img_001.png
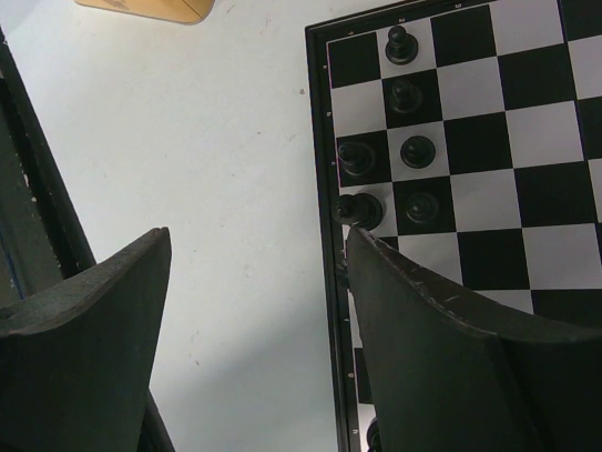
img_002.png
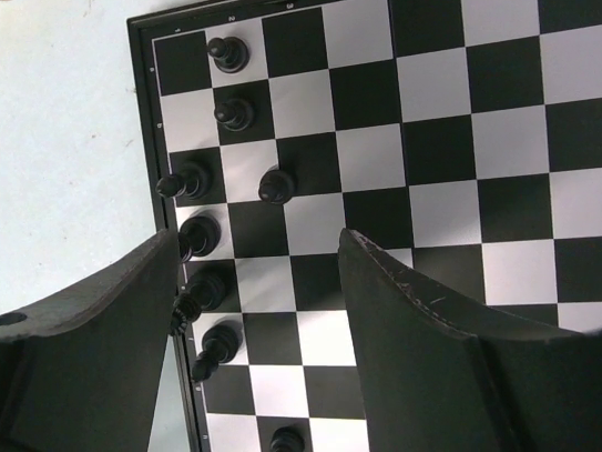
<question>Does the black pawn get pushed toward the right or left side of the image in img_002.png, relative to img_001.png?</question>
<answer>left</answer>
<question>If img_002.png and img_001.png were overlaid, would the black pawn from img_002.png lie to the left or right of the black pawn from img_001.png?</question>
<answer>left</answer>
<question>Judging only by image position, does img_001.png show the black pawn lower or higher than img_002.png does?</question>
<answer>higher</answer>
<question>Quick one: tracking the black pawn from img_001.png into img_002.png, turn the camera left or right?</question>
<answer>left</answer>
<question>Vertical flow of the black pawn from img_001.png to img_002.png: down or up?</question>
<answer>down</answer>
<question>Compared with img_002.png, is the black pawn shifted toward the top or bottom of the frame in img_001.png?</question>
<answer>top</answer>
